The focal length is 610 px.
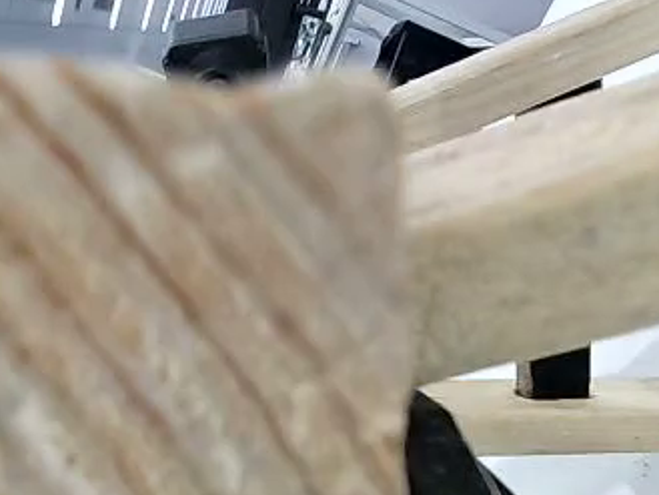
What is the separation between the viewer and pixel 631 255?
0.07 m

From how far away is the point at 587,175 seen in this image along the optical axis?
2.90 inches

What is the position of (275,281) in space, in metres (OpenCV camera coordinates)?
(-0.005, 0.003, 0.058)

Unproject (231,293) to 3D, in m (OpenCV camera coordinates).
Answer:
(-0.009, 0.004, 0.057)

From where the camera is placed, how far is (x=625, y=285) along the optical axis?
0.07 meters

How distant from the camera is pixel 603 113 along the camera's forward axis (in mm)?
81

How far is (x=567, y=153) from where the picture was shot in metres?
0.08

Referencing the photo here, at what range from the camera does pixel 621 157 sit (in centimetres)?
7.4

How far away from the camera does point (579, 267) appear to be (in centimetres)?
7.4

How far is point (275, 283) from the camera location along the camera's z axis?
2.30 inches

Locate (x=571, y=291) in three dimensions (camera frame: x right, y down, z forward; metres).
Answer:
(0.027, 0.005, 0.075)

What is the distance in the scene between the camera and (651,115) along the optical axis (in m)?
0.08
